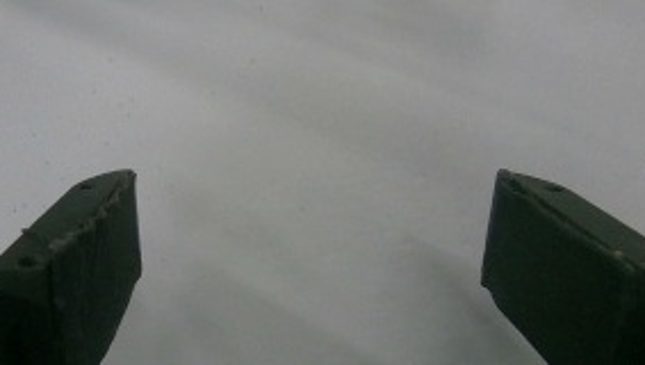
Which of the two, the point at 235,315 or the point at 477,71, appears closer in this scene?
the point at 235,315

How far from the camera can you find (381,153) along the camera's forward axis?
0.451 feet

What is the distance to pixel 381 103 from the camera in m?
0.15

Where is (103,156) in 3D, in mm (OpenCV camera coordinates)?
(-61, -7, 133)

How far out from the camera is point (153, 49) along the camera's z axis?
0.503ft

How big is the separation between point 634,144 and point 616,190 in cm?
1.7

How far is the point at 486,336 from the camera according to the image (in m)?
0.12

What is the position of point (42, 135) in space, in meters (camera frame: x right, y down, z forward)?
(-0.082, -0.014, 0.136)

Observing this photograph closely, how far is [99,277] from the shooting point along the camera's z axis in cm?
7.4

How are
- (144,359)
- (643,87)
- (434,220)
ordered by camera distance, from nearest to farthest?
1. (144,359)
2. (434,220)
3. (643,87)

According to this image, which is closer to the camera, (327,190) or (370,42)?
(327,190)

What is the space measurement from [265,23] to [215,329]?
0.323 ft

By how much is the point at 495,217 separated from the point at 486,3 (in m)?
0.10

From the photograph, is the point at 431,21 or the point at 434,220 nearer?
the point at 434,220

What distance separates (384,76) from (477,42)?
33mm

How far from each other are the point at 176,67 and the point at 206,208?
51 millimetres

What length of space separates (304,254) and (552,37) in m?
0.11

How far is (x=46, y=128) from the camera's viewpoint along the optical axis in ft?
0.45

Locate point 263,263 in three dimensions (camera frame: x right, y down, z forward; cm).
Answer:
(-1.5, 2.0, 12.0)

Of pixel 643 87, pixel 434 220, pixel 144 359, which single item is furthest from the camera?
pixel 643 87

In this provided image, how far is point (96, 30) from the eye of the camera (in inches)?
6.16

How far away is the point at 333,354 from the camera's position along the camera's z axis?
11.2 centimetres

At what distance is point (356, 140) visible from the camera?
0.14 m
